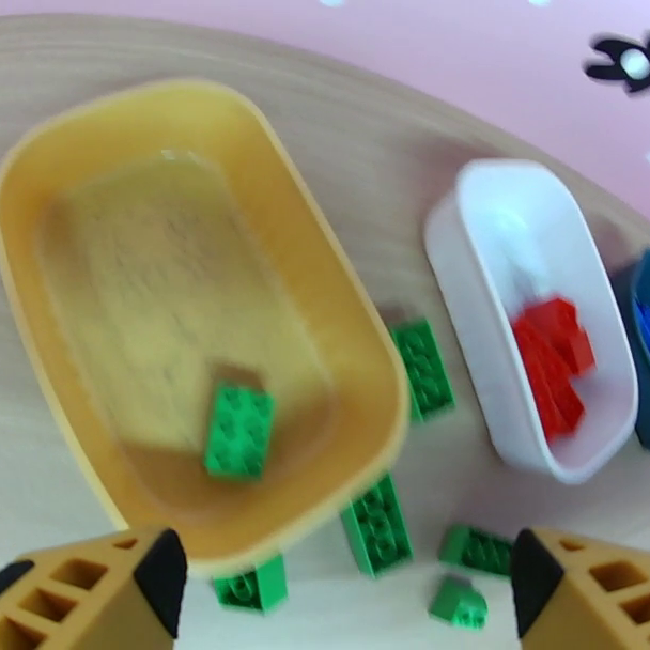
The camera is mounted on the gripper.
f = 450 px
Which direction, left or right, would a camera pan that heads away from the green brick at 431,393? Answer: Left
Suppose someone pokes the yellow tub at 173,262 so it slides left in the picture; does it go toward the centre or away from the centre of the frame? Answer: Away from the centre
